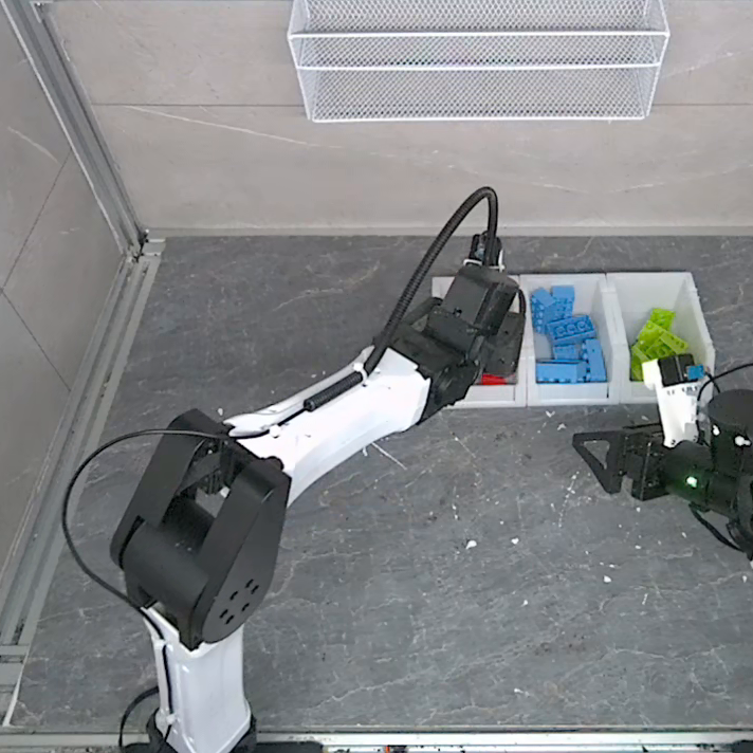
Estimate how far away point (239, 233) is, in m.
1.24
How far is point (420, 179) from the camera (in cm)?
118.8
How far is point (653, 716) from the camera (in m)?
0.80
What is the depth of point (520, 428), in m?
1.01
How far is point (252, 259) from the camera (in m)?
1.20
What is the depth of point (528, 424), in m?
1.02
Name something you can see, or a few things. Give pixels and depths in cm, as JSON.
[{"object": "white wire mesh basket", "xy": [605, 66], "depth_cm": 89.6}]
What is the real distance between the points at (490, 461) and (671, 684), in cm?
32.1
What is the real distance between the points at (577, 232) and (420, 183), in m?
0.27
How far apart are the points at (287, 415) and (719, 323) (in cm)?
76.2
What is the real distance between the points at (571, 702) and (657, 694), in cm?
9.1
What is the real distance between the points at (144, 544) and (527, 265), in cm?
78.6
